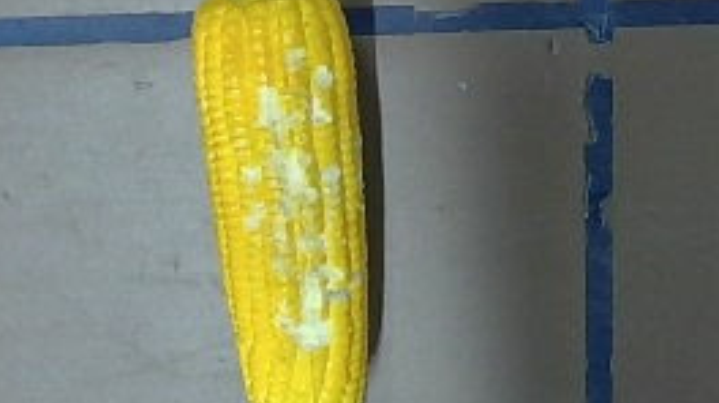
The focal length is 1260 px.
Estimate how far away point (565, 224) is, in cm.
45.2
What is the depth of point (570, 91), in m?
0.442
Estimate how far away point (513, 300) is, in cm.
45.7
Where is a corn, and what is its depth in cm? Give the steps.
Position in the image: (273, 55)
Endpoints: (218, 246), (364, 233)
Size in pixels = √((364 - 218)² + (246 - 233)²) = 147 px
Actual size ≈ 4.7 cm
Depth = focal length × actual size / size in pixels = 1260 × 4.7 / 147 = 40.3 cm
